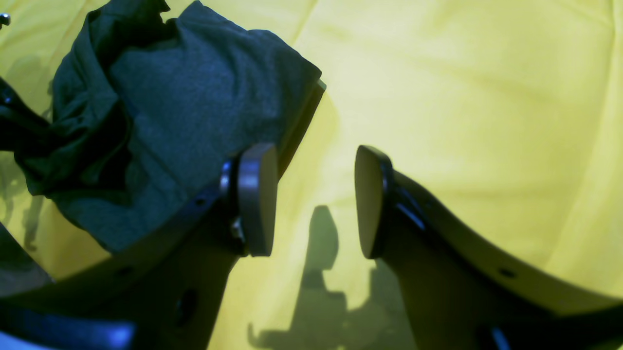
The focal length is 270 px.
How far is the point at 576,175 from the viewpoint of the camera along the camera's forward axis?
19.7 centimetres

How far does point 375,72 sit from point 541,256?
0.595 ft

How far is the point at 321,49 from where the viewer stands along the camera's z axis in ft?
0.775

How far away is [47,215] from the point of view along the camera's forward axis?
242mm

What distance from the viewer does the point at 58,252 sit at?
23.4 cm

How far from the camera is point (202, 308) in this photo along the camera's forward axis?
76 millimetres

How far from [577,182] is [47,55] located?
0.482 m

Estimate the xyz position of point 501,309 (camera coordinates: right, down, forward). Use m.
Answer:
(0.033, 0.024, 0.050)

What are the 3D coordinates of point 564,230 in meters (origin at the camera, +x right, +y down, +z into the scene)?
(0.172, 0.037, 0.191)

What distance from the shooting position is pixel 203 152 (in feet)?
0.671

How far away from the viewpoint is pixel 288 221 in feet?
0.703

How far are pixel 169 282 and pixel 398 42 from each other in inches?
9.44

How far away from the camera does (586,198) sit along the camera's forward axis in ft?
0.634

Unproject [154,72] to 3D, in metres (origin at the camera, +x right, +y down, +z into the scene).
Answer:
(-0.133, -0.085, 0.220)

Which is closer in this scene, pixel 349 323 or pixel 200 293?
pixel 200 293

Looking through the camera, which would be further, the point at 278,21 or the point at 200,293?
the point at 278,21

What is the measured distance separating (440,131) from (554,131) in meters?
0.081

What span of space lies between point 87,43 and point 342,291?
277mm

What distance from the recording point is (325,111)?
227 mm

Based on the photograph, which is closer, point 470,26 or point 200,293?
point 200,293

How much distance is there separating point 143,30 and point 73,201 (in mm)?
151
